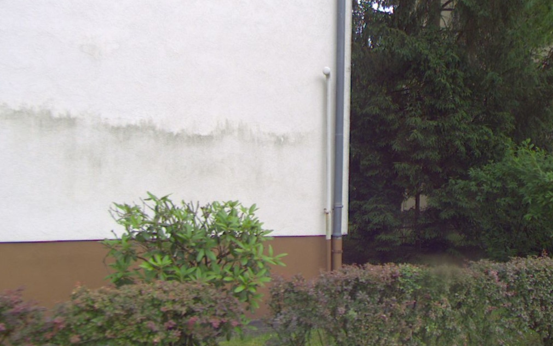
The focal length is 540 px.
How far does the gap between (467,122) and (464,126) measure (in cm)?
58

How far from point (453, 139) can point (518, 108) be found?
8.59 feet

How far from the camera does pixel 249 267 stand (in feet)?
11.9

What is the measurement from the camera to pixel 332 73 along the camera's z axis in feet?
21.6

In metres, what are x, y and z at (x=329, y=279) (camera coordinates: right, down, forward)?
(0.65, 1.23, 6.45)

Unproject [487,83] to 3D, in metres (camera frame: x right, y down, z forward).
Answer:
(4.06, -1.65, 10.25)

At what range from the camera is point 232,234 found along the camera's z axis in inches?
149

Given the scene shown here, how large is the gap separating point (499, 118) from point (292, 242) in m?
5.77

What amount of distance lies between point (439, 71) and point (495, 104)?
160 centimetres

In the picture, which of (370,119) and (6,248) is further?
(370,119)

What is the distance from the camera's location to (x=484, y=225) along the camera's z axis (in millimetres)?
8069

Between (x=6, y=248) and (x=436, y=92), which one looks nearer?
(x=6, y=248)

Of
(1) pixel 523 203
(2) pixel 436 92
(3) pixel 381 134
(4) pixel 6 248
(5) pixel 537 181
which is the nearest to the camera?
(4) pixel 6 248

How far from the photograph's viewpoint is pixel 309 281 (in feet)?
21.0

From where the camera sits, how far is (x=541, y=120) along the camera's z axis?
10883 mm

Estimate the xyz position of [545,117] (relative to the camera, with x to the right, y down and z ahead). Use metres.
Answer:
(5.58, -1.11, 10.95)

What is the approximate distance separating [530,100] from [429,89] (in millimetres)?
2531

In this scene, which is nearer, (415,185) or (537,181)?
(537,181)

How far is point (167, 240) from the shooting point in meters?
3.66

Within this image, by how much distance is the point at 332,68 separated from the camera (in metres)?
6.57

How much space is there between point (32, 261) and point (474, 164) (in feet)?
20.2

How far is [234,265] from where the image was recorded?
3.69 metres

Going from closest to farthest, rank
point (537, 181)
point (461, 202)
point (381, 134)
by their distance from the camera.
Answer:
point (537, 181) → point (461, 202) → point (381, 134)
